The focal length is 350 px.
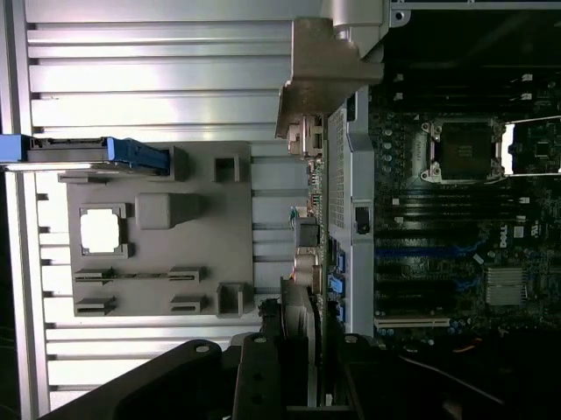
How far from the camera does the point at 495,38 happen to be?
1.002 feet

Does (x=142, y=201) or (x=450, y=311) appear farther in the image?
(x=450, y=311)

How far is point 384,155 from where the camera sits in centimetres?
39.4

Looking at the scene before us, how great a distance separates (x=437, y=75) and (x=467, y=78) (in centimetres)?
3.4

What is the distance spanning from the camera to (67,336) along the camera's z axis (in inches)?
16.81

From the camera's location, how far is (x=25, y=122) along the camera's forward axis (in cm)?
40.8

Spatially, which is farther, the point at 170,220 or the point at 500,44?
the point at 500,44

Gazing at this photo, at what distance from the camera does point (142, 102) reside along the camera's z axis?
0.408 metres

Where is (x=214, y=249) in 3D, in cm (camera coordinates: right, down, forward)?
(-7.8, 4.3, 41.4)

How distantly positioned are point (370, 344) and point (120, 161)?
0.230 meters

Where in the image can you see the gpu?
(321, 194)

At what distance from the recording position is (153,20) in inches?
15.79

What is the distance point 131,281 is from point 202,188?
0.463 ft

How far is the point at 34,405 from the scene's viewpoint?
43.6cm

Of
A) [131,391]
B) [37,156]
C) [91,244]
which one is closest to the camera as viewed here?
[131,391]

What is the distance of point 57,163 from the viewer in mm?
259

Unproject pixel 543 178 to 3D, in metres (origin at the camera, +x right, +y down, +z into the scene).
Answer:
(0.308, -0.042, 0.398)

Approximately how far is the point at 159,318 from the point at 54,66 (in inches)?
12.96
